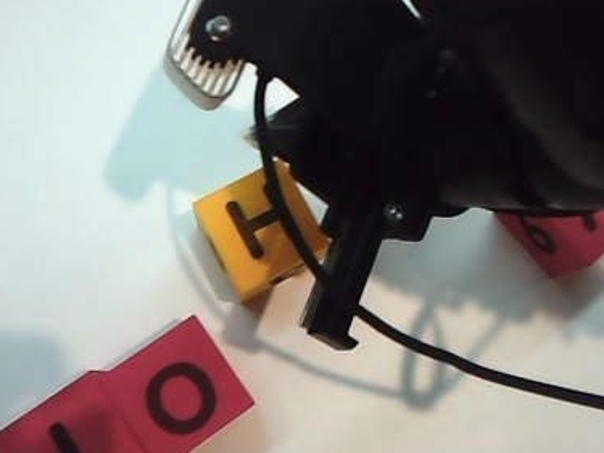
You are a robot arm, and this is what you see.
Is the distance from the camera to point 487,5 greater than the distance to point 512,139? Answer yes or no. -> no
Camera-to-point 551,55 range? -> 15.6 cm
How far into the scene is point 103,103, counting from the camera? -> 41.8 cm
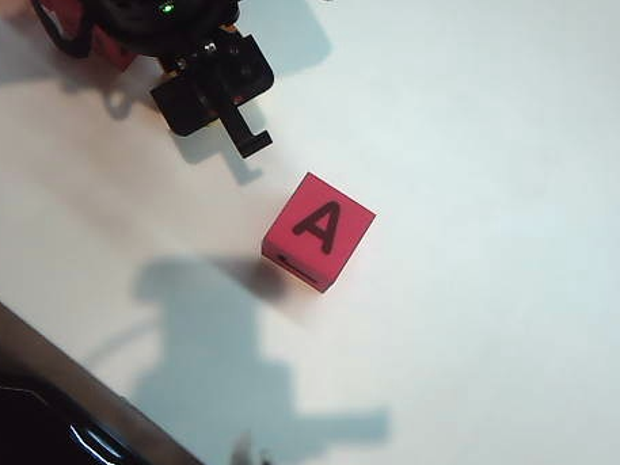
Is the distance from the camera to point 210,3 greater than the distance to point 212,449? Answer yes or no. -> no
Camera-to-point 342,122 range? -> 44.5 cm
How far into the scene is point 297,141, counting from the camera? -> 43.7 cm
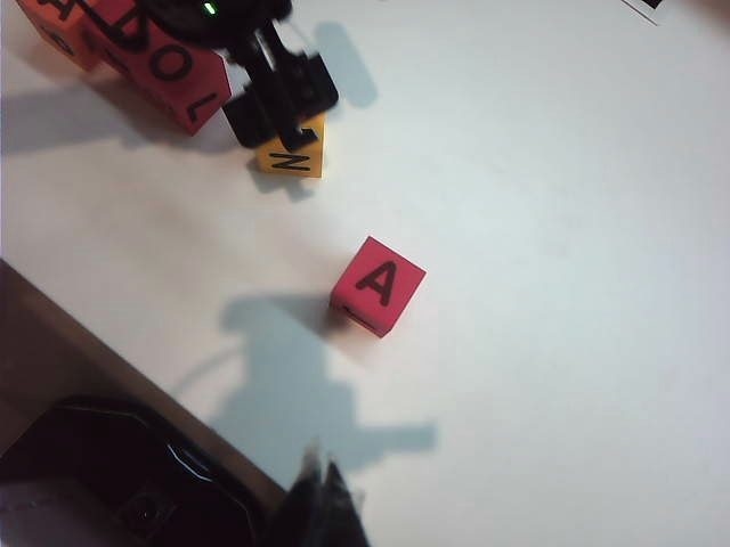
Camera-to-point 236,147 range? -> 43.4 cm
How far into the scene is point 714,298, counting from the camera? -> 45.4 cm
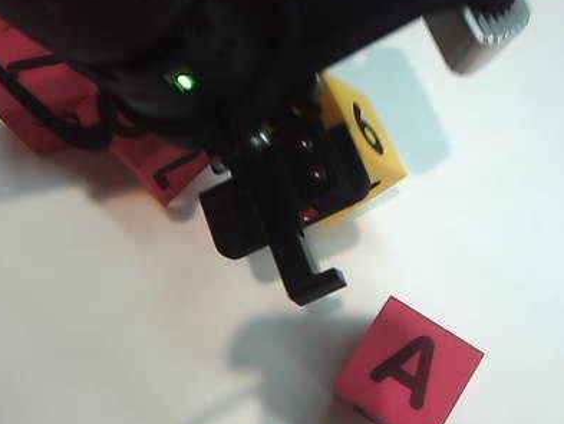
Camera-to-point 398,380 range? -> 28.8 cm
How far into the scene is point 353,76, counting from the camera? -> 40.4 cm
